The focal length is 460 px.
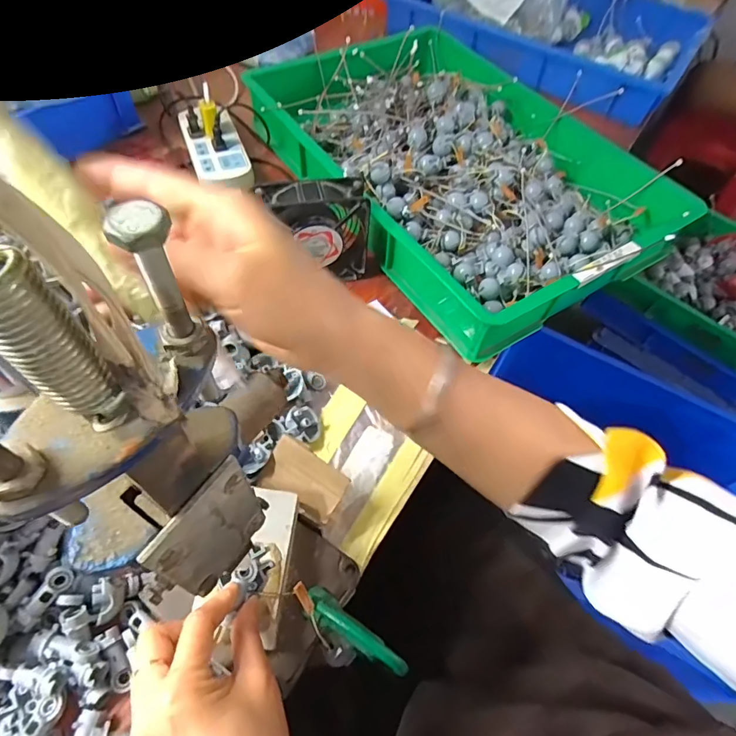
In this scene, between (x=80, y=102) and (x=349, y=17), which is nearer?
(x=80, y=102)

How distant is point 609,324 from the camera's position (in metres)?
1.169

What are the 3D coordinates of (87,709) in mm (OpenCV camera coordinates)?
(-196, 238, 323)

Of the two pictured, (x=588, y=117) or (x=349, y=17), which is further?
(x=349, y=17)

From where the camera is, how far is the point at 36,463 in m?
0.123

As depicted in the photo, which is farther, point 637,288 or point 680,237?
point 680,237

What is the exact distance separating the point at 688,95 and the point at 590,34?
1.315 meters

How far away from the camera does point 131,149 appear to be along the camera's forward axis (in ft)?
2.462

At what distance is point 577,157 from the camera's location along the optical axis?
0.737 meters

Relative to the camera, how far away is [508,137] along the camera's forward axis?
73.6 cm

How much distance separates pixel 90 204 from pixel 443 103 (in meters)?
0.625

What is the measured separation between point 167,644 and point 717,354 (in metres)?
1.181

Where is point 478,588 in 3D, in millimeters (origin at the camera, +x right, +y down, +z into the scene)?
(120, 241, 506)

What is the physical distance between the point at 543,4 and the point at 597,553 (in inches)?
46.82

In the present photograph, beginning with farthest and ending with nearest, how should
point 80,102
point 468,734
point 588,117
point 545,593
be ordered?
1. point 588,117
2. point 80,102
3. point 545,593
4. point 468,734

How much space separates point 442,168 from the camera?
0.648 metres

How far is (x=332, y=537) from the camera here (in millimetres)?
410

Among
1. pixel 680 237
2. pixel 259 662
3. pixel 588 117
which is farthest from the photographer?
pixel 680 237

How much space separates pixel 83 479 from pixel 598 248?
63.7 centimetres

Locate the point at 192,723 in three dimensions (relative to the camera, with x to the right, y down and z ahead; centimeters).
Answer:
(-8.9, 18.0, 23.5)

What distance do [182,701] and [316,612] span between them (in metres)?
0.118

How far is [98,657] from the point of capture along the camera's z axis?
334 millimetres

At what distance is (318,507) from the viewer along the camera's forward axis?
1.279 ft
